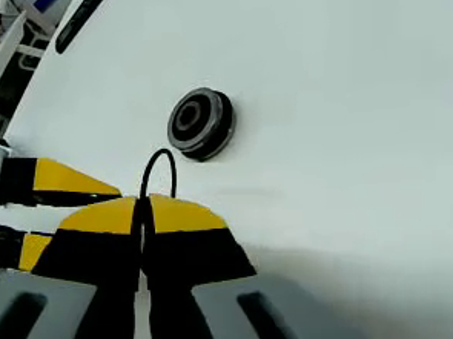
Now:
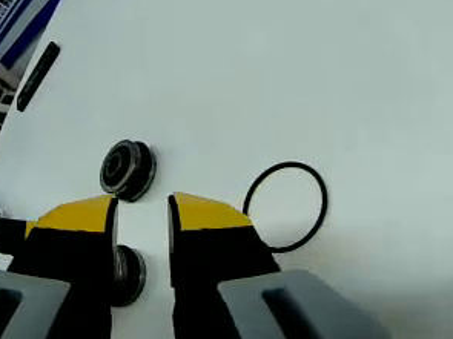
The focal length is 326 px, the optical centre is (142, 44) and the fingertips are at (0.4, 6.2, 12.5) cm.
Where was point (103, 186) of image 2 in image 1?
[172, 140]
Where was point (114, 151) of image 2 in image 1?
[188, 99]
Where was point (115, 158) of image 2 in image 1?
[191, 108]
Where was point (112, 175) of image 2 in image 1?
[187, 128]
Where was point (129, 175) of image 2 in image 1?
[209, 129]
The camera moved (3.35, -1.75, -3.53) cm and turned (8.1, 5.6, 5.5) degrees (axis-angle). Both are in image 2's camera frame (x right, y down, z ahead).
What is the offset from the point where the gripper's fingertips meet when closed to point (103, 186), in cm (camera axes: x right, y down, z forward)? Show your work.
Same point in image 1: (172, 140)
Lens distortion: too large to triangulate
Depth ≈ 21.2 cm
Right of the camera ≈ -2.7 cm
Down from the camera ≈ 10.0 cm
From the fingertips = (right, down, depth) - fingertips = (-2.7, 10.0, 21.2) - (0.4, 6.2, 12.5) = (-3.1, 3.8, 8.7) cm
Is that point where the fingertips would close? no
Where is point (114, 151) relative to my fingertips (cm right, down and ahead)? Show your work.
Same point in image 1: (188, 99)
Lens distortion: small
Corrected for the turn = (188, 99) rotated by (-8.1, -5.6, -5.5) degrees = (164, 144)
Parallax in x = 164 - 114 = 50 px
Pixels from centre = 164 - 142 = 22 px
Depth = (focal length * move right - pixels from centre * move ahead) / parallax = (326 * 3.35 - 22 * (-3.53)) / 50 = (1092.1 - (-77.66)) / 50 = 1169.76 / 50 = 23.4 cm
Right of the camera ≈ -2.1 cm
Down from the camera ≈ 8.0 cm
From the fingertips = (right, down, depth) - fingertips = (-2.1, 8.0, 23.4) - (0.4, 6.2, 12.5) = (-2.5, 1.8, 10.9) cm
Is that point where the fingertips would close? no
